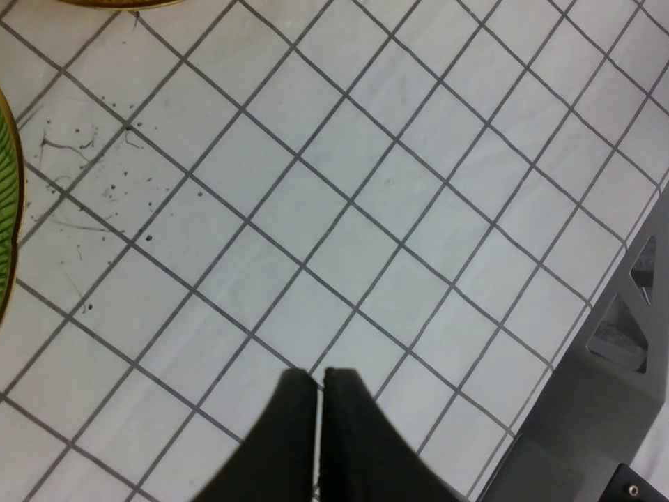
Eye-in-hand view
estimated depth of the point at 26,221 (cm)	31
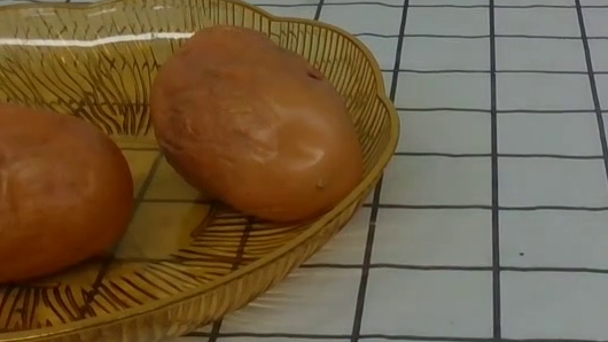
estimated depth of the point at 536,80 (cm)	50
